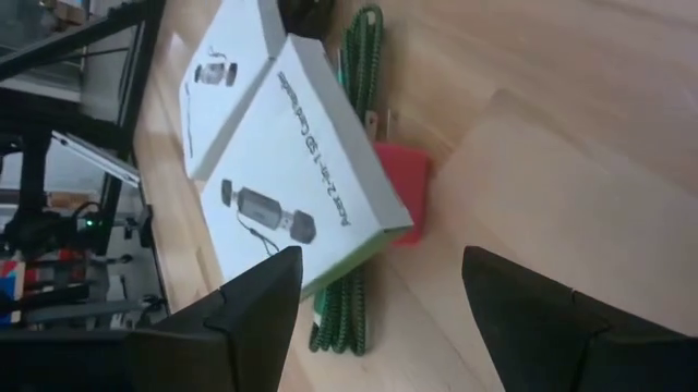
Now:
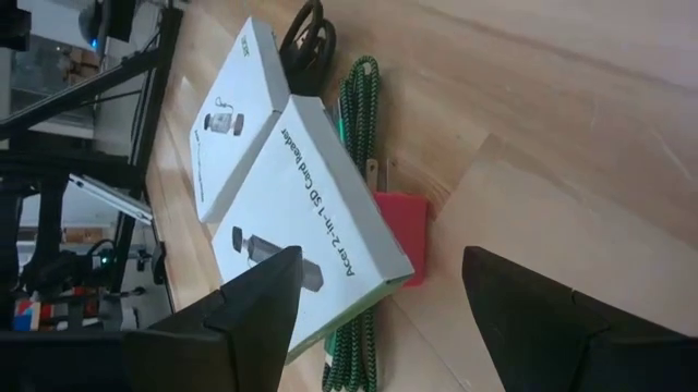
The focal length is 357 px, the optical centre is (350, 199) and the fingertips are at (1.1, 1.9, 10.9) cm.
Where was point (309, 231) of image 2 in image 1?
[303, 181]
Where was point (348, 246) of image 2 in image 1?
[344, 195]
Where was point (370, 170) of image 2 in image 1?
[369, 122]
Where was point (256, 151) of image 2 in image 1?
[249, 101]
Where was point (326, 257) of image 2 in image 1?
[321, 209]
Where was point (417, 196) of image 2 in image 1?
[418, 151]
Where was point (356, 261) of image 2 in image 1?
[352, 210]
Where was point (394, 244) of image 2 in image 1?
[393, 195]
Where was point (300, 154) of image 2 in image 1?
[297, 98]
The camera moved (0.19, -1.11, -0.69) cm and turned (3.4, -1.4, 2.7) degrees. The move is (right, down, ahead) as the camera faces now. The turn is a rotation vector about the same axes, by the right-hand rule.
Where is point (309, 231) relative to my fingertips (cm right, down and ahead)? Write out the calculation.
Match in image 1: (303, 181)
Lens distortion: small
With the camera's turn undone = (303, 181) rotated by (-3.4, 1.4, -2.7) degrees = (312, 204)
Parallax in y = 204 - 231 = -27 px
Pixels from centre = 204 - 199 = 5 px
Depth = (focal length * move down - pixels from centre * move ahead) / parallax = (357 * (-1.11) - 5 * (-0.69)) / (-27) = (-396.27 - (-3.45)) / (-27) = -392.82 / (-27) = 14.5 cm
Right of the camera = (x - centre x) * depth / focal length = (309 - 350) * 14.5 / 357 = -1.7 cm
Down from the camera = (y - centre y) * depth / focal length = (231 - 199) * 14.5 / 357 = 1.3 cm
From the fingertips = (right, down, depth) - fingertips = (-1.7, 1.3, 14.5) - (1.1, 1.9, 10.9) = (-2.8, -0.6, 3.6) cm
Would the fingertips close on that exact spot? no
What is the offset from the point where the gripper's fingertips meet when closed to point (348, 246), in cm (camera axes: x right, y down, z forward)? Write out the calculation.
Match in image 1: (344, 195)
Lens distortion: small
With the camera's turn undone = (344, 195) rotated by (-3.4, 1.4, -2.7) degrees = (353, 216)
Parallax in y = 216 - 246 = -30 px
Pixels from centre = 216 - 199 = 17 px
Depth = (focal length * move down - pixels from centre * move ahead) / parallax = (357 * (-1.11) - 17 * (-0.69)) / (-30) = (-396.27 - (-11.73)) / (-30) = -384.54 / (-30) = 12.8 cm
Right of the camera = (x - centre x) * depth / focal length = (348 - 350) * 12.8 / 357 = -0.1 cm
Down from the camera = (y - centre y) * depth / focal length = (246 - 199) * 12.8 / 357 = 1.7 cm
From the fingertips = (right, down, depth) - fingertips = (-0.1, 1.7, 12.8) - (1.1, 1.9, 10.9) = (-1.2, -0.2, 1.9) cm
Would the fingertips close on that exact spot? no
